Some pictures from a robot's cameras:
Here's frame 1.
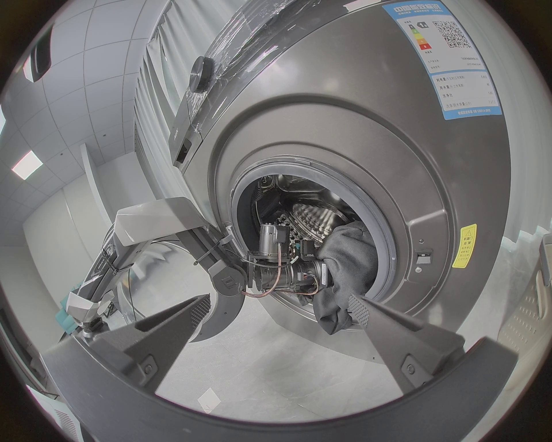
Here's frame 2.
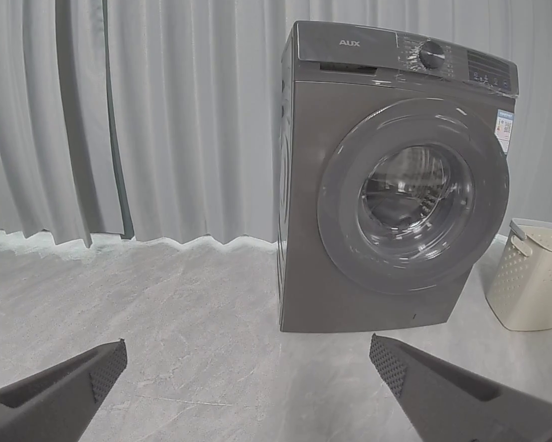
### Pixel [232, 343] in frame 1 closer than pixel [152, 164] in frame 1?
yes

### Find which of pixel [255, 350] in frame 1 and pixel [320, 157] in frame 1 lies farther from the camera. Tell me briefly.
Pixel [255, 350] in frame 1 is more distant.

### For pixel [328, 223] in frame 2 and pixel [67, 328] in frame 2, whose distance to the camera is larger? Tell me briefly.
Pixel [67, 328] in frame 2 is further.

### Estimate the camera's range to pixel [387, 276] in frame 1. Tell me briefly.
16.4 centimetres or so.

